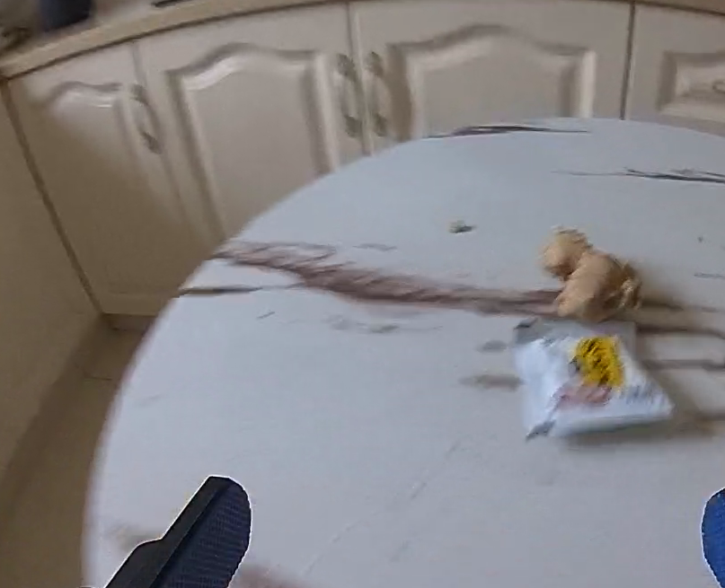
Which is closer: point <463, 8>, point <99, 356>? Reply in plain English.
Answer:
Should be point <463, 8>.
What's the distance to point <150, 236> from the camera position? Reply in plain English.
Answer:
1118 millimeters or so.
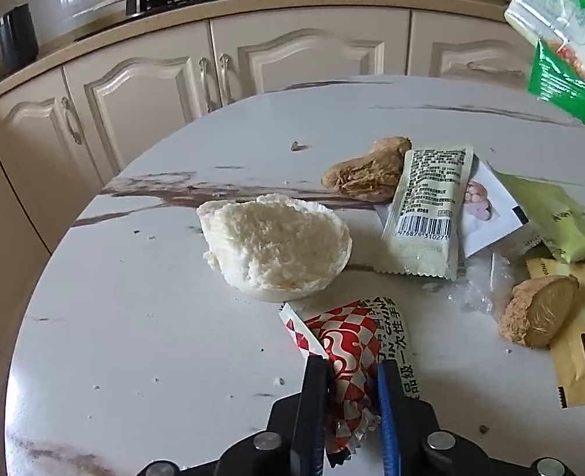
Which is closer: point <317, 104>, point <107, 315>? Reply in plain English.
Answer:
Should be point <107, 315>.
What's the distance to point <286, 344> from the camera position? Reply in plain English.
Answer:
137 millimeters or so.
